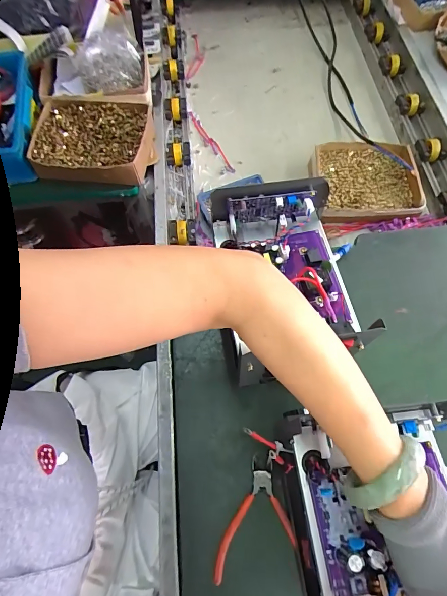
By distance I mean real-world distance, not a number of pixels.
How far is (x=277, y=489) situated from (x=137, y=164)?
1.961 feet

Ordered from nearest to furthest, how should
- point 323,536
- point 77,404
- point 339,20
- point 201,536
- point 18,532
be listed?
1. point 18,532
2. point 323,536
3. point 201,536
4. point 77,404
5. point 339,20

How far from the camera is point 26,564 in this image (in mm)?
223

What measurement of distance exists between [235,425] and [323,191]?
0.341 meters

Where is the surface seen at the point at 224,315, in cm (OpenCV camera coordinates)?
(0.1, 1.3, 25.3)

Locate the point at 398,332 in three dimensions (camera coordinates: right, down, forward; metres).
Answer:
(0.273, 0.054, 0.542)

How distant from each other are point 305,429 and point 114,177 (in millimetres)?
564

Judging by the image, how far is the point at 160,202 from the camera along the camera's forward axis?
71.5cm

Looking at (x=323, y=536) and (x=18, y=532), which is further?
(x=323, y=536)

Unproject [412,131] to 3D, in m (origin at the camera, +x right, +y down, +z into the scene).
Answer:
(0.446, -0.392, 0.816)

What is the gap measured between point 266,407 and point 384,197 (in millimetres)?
516

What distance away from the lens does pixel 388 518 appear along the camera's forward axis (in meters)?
0.254

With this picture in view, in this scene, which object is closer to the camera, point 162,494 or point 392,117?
point 162,494

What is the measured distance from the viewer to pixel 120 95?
70.2cm

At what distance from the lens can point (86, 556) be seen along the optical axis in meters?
0.265

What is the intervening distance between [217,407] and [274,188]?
0.312 m

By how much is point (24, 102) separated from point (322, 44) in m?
0.869

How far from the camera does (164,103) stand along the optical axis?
838mm

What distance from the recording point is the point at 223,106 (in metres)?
0.907

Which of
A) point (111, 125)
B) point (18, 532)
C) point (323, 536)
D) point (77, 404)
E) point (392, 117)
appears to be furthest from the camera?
point (392, 117)

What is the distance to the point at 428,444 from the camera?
0.361m

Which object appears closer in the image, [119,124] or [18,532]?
[18,532]

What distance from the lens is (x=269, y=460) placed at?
469 millimetres
